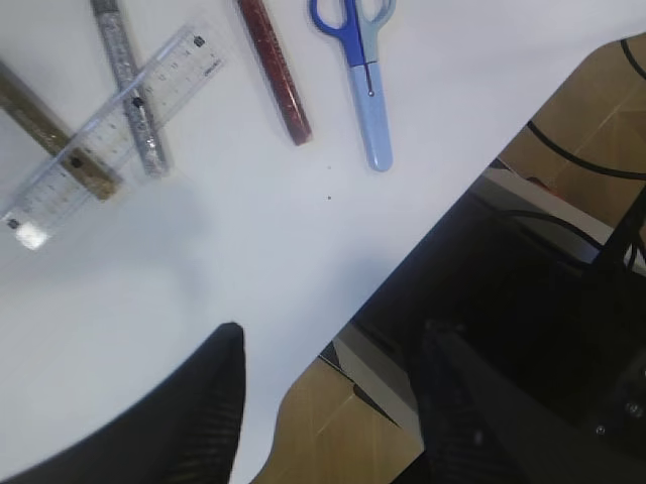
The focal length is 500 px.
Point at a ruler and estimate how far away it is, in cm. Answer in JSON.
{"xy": [52, 194], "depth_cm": 29.7}
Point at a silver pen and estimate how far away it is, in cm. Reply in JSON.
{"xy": [146, 141], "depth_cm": 29.2}
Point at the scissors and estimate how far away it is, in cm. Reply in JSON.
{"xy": [357, 35], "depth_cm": 30.6}
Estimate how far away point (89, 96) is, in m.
0.295
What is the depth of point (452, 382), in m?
0.093
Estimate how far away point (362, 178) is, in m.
0.323
